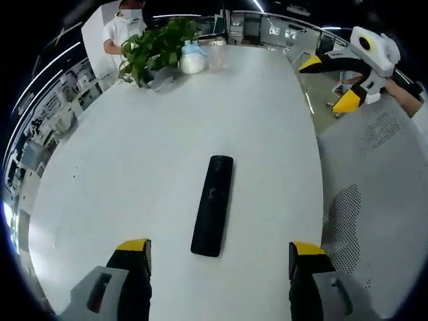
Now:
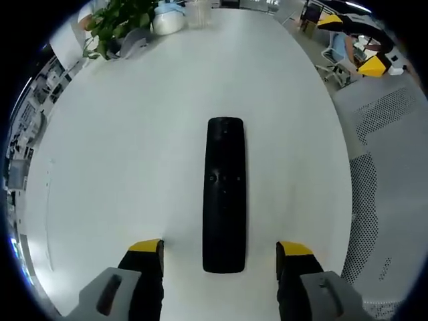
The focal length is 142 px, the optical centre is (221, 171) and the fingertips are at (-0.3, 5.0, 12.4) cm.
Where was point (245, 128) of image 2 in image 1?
[235, 164]
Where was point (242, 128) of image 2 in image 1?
[232, 164]
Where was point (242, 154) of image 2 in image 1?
[228, 180]
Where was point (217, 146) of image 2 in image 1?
[214, 175]
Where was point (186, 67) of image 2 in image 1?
[202, 110]
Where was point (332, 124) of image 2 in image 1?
[311, 160]
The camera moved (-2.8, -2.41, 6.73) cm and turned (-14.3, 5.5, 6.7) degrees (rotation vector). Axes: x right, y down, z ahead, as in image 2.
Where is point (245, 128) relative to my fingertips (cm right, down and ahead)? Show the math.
Match in image 1: (235, 164)
Lens distortion: small
With the camera's turn undone = (235, 164) rotated by (14.3, -5.5, -6.7) degrees = (219, 127)
Disparity in x = 219 − 245 = -26 px
Pixels from centre = 219 − 221 = -2 px
Depth = (focal length × move right − pixels from centre × move ahead) / disparity = (142 × (-2.8) − (-2) × 6.73) / (-26) = (-397.6 − (-13.46)) / (-26) = -384.14 / (-26) = 14.8 cm
Right of the camera ≈ 2.6 cm
Down from the camera ≈ -4.8 cm
Offset = (right, down, depth) − fingertips = (2.6, -4.8, 14.8) − (-0.3, 5.0, 12.4) = (2.9, -9.8, 2.4) cm
Would the fingertips close on that exact spot? no
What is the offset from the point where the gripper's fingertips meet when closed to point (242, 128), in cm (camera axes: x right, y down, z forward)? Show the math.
Match in image 1: (232, 164)
Lens distortion: small
With the camera's turn undone = (232, 164) rotated by (14.3, -5.5, -6.7) degrees = (215, 127)
Disparity in x = 215 − 242 = -27 px
Pixels from centre = 215 − 221 = -6 px
Depth = (focal length × move right − pixels from centre × move ahead) / disparity = (142 × (-2.8) − (-6) × 6.73) / (-27) = (-397.6 − (-40.38)) / (-27) = -357.22 / (-27) = 13.2 cm
Right of the camera ≈ 2.0 cm
Down from the camera ≈ -4.2 cm
Offset = (right, down, depth) − fingertips = (2.0, -4.2, 13.2) − (-0.3, 5.0, 12.4) = (2.3, -9.2, 0.8) cm
Would the fingertips close on that exact spot? no
